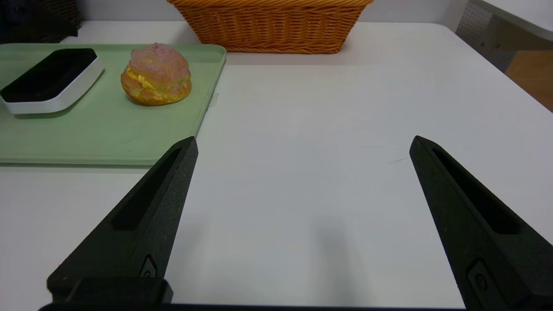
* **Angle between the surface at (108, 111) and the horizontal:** 0 degrees
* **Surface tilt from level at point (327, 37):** 70 degrees
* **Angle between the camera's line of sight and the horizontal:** 42 degrees
